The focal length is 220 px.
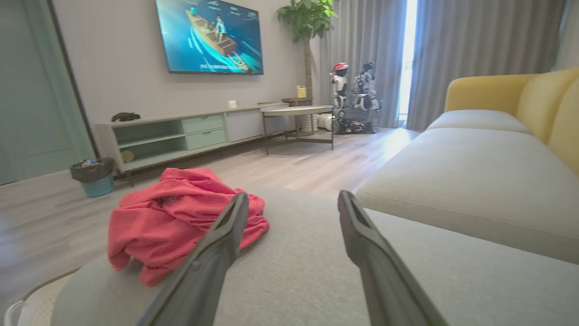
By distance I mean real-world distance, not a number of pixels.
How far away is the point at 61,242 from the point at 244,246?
134.3 cm

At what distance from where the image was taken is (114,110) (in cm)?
179.3

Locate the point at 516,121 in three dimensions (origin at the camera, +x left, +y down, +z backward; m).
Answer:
(-1.554, -0.412, -1.460)

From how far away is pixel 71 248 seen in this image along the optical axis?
1.040 meters

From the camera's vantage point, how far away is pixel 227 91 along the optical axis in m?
2.613

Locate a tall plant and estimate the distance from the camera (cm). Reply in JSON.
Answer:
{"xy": [307, 17], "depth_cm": 302.3}

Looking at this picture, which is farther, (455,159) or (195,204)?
(455,159)

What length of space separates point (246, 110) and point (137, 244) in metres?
2.434

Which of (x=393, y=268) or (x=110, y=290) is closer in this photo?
(x=393, y=268)

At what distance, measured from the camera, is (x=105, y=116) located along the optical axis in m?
1.747

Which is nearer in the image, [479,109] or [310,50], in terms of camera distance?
[479,109]

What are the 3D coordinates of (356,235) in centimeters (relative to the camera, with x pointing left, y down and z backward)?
(-2.4, 2.0, -8.1)

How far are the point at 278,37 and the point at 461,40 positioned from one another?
2365 millimetres

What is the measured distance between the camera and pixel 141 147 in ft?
6.434

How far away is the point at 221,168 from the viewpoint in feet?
6.871

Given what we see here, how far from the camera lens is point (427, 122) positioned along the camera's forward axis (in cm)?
322.6

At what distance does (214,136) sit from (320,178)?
1.235 metres

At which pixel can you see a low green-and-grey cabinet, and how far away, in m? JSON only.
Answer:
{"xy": [180, 131], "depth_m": 2.035}

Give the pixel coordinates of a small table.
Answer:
(298,111)

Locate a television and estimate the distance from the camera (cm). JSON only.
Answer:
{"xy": [208, 36], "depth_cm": 222.8}

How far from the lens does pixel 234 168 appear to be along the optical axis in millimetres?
2069
